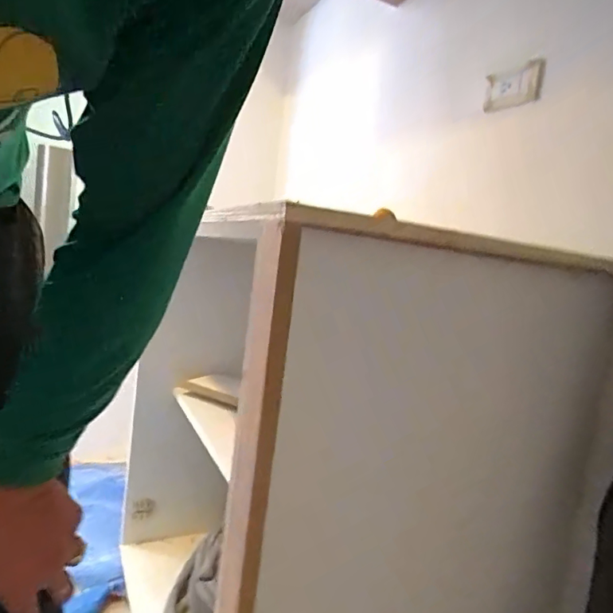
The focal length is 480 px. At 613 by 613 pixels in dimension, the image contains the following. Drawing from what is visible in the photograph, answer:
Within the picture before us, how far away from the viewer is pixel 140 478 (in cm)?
113.3

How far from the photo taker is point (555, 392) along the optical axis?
699 millimetres

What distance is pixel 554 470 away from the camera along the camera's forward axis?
0.698 m

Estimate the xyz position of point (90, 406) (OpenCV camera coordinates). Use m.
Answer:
(-0.182, 0.084, 0.408)

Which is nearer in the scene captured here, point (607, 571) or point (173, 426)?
point (607, 571)

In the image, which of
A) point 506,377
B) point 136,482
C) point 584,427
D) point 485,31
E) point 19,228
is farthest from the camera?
point 136,482

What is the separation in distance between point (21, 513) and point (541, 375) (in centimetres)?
67.0

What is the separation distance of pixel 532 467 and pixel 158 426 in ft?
2.731

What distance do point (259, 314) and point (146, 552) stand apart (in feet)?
3.022

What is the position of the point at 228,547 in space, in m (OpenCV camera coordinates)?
(-0.077, 0.238, 0.477)

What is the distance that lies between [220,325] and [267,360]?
77.6cm

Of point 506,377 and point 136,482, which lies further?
point 136,482

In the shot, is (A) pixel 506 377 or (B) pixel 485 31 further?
(B) pixel 485 31

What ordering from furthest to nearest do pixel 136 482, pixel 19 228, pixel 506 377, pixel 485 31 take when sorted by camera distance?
pixel 136 482
pixel 485 31
pixel 506 377
pixel 19 228

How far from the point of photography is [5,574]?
411mm

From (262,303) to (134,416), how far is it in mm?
868

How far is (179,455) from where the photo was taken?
3.806 feet

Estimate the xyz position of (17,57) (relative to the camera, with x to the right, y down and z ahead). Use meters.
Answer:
(-0.127, -0.110, 0.213)

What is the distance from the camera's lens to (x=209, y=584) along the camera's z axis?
83.8cm

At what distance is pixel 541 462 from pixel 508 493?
82mm

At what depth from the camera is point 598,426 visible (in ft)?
2.102

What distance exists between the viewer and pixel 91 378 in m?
0.400

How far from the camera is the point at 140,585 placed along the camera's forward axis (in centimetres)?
101.4
